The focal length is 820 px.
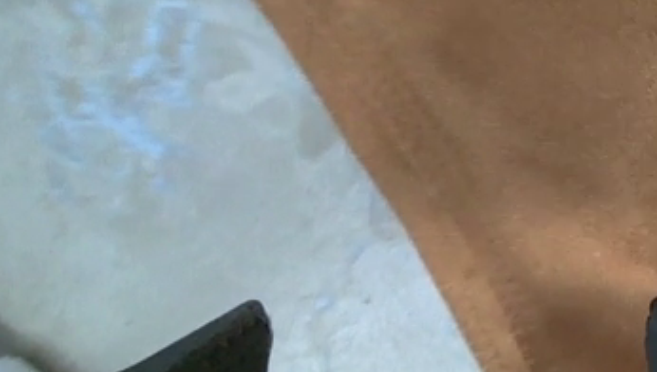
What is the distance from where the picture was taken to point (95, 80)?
21.8cm

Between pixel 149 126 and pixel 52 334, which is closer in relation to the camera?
pixel 149 126

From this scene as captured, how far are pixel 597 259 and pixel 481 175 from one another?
1.37 inches

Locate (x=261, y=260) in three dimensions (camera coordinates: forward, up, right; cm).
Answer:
(23.0, -2.0, -1.7)

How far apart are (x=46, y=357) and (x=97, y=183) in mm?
79

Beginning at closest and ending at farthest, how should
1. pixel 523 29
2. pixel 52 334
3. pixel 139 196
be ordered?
pixel 523 29 → pixel 139 196 → pixel 52 334

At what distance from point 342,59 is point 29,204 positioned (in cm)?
11.1

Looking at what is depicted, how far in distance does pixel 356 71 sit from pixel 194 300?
3.70 inches

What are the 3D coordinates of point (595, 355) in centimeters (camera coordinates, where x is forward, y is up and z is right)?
(20.3, -4.4, 6.9)

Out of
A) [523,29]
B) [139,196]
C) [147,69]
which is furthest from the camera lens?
[139,196]

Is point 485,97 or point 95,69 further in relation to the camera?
point 95,69

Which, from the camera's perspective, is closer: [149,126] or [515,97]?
[515,97]

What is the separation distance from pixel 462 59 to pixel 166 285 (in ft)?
0.384

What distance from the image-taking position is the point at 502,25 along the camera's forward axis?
6.63 inches

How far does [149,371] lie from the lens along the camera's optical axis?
0.379ft

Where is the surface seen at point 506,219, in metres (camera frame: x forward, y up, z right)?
(0.193, -0.008, 0.043)

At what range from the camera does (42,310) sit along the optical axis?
0.902 feet

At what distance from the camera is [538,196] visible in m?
0.186

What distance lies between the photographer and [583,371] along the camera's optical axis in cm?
20.7

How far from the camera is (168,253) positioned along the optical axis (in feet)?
0.791

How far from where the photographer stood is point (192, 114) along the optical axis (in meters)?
0.213

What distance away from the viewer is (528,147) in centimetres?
18.0

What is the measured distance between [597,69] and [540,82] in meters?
0.013
